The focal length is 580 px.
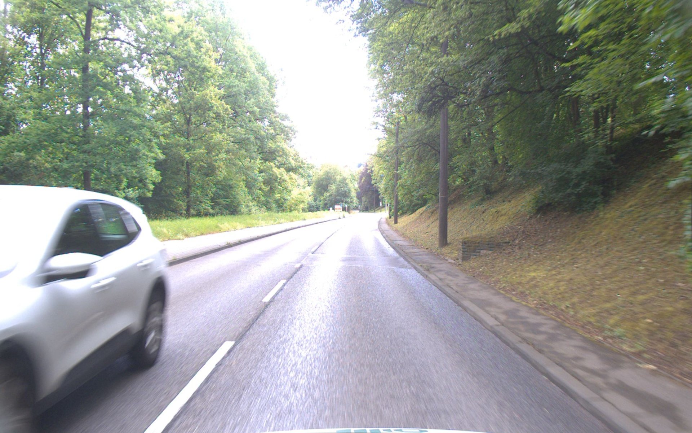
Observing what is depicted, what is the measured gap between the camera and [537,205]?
1622cm

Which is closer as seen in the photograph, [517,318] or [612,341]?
[612,341]

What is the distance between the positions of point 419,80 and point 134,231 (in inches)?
397

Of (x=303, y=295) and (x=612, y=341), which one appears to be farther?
(x=303, y=295)

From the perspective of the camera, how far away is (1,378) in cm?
326

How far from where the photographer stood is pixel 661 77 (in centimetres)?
604

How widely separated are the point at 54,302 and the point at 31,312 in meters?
0.17

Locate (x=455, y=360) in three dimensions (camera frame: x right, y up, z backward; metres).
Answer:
(1.09, -1.48, -6.14)

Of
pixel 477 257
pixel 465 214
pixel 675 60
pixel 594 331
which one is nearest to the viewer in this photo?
pixel 675 60

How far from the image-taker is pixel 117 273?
4.72m

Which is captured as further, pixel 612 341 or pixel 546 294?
pixel 546 294

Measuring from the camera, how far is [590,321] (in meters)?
7.56

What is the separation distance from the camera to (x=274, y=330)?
7542 mm

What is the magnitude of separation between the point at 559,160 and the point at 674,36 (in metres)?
11.8

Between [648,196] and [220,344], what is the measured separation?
29.1 ft

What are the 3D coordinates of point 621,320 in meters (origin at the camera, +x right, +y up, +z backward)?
(3.25, -1.23, -6.99)

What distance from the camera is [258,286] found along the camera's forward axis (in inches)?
467

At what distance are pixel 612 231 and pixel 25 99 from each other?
32853mm

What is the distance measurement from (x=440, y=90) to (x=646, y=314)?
9179 mm

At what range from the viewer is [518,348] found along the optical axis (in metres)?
6.66

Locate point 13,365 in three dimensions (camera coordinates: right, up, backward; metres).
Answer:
(-1.97, -0.84, -3.38)

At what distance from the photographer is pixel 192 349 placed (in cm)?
651

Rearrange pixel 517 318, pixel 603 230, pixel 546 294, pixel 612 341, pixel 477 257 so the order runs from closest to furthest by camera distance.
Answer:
pixel 612 341 < pixel 517 318 < pixel 546 294 < pixel 603 230 < pixel 477 257
